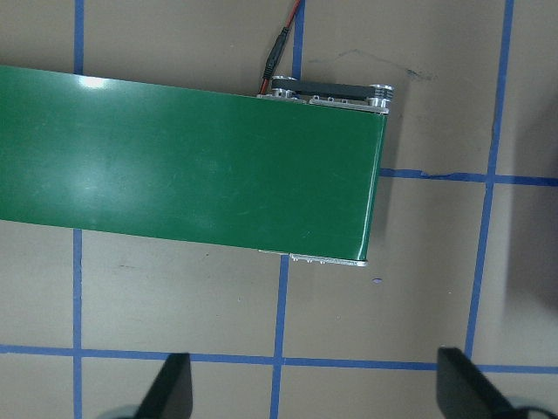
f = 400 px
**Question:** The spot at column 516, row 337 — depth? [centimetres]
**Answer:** 50.5 centimetres

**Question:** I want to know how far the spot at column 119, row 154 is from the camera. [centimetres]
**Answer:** 39.5 centimetres

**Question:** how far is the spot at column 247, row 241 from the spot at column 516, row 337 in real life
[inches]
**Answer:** 14.5 inches

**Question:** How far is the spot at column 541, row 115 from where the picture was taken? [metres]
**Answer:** 0.469 metres

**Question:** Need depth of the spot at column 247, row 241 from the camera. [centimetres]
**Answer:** 40.4 centimetres

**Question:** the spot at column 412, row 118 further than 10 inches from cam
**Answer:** yes

